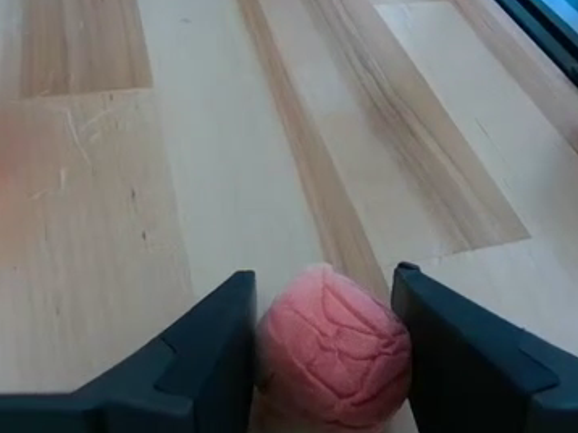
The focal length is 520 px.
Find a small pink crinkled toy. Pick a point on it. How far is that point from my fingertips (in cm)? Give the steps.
Where the fingertips would meet: at (321, 293), depth ≈ 11.0 cm
Small pink crinkled toy: at (335, 343), depth ≈ 8.7 cm
Forward = object depth − fingertip depth = 8.7 − 11.0 = -2.3 cm
Right of the fingertips ≈ 0.0 cm
Down from the fingertips ≈ 0.4 cm
Total distance = √(forward² + right² + down²) = √((-2.3)² + 0.0² + 0.4²) = 2.3 cm
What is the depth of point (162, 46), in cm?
17.7
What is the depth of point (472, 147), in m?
0.16
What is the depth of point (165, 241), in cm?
12.7
